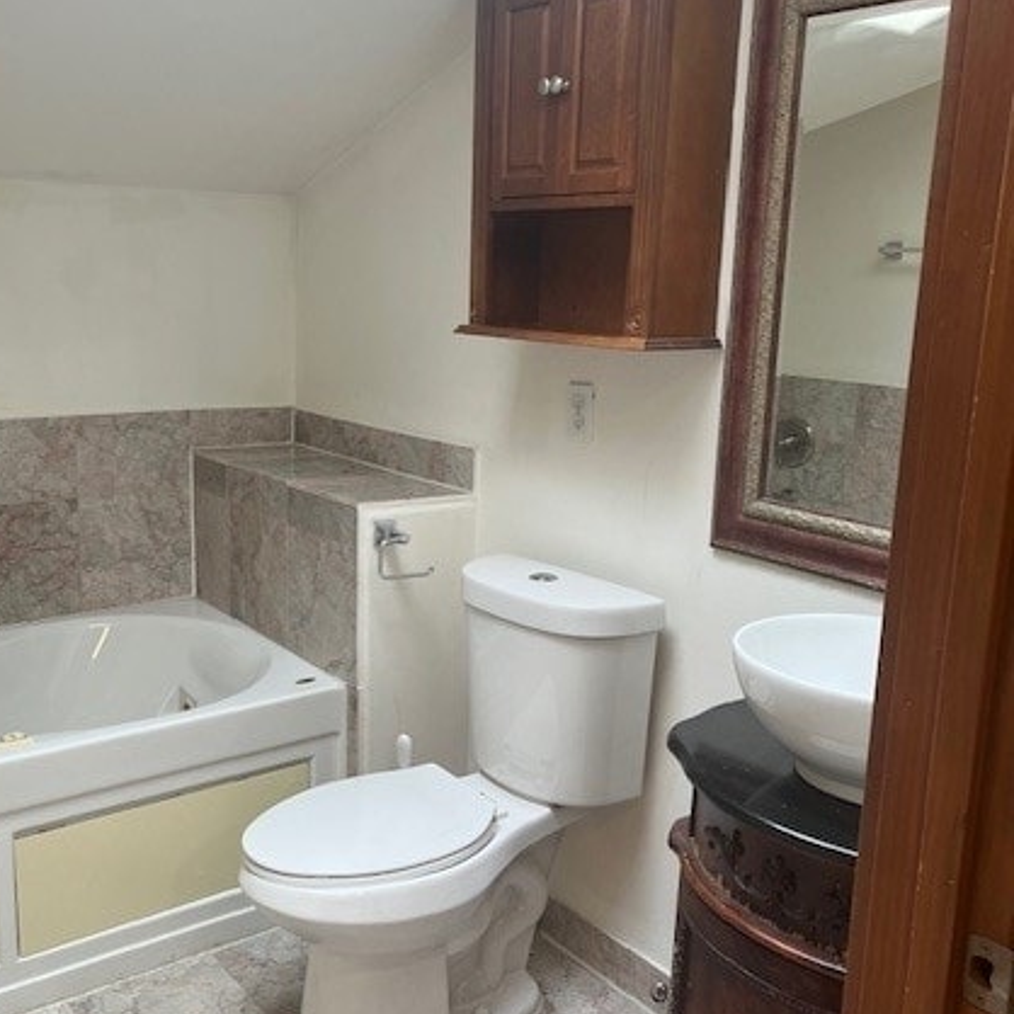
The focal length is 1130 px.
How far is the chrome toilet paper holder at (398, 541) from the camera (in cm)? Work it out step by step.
Edge pixels: (393, 520), (393, 582)
Actual size ~ 14.1 cm
Size in the image = 582 - 520 = 62 px
Depth = focal length * actual size / size in the image = 1130 * 14.1 / 62 = 257.0 cm
